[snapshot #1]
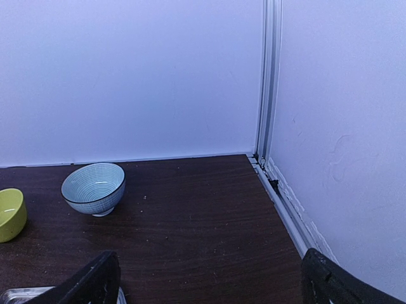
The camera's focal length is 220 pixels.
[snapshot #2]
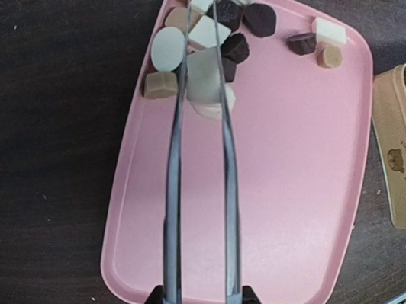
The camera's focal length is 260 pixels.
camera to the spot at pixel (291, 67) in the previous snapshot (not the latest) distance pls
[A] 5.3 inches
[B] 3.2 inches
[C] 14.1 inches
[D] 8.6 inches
C
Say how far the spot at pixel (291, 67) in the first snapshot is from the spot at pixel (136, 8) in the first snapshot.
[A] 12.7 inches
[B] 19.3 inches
A
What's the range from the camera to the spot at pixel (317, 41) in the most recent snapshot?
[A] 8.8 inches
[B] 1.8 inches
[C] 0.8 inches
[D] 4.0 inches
A
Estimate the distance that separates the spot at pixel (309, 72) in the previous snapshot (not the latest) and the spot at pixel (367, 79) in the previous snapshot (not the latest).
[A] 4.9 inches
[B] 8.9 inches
A
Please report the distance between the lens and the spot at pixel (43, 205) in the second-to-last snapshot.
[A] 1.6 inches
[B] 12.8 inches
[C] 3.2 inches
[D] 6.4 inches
B
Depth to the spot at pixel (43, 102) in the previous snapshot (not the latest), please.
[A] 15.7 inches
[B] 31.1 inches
A
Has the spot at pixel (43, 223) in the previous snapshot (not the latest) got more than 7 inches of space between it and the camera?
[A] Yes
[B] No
A
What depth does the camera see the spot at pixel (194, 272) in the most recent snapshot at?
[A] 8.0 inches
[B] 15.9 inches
A
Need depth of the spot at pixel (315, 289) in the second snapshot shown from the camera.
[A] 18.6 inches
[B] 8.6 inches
B
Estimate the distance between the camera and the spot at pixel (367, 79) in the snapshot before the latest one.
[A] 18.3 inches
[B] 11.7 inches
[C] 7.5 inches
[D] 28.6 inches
C
